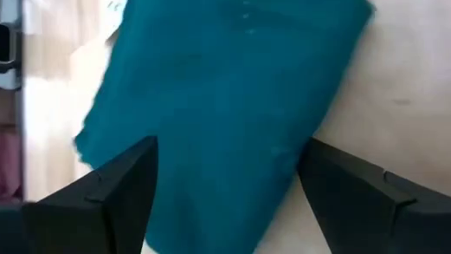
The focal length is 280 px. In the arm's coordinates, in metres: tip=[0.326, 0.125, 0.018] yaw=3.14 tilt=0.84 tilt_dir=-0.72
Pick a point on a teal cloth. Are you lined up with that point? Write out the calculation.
Teal cloth: pixel (228, 81)
Where the gripper would land, going straight down: (229, 147)
Gap right in the picture ≈ 0.000 m
Gap up in the picture ≈ 0.026 m
Picture right, in the arm's axes = (cos(yaw), sin(yaw)) = (cos(3.14), sin(3.14)) = (-1.000, 0.002)
Picture up, in the arm's axes = (-sin(yaw), cos(yaw)) = (-0.002, -1.000)
Move = gap right × picture right + gap up × picture up = 0.000 × (-1.000, 0.002) + 0.026 × (-0.002, -1.000) = (0.000, -0.026) m
Goal = tip + move = (0.326, 0.125) + (0.000, -0.026) = (0.326, 0.099) m
Length of the move = √(0.000² + (-0.026)²) = 0.026 m
Lined up (within 0.02 m)? 0.026 ≥ 0.02, so no
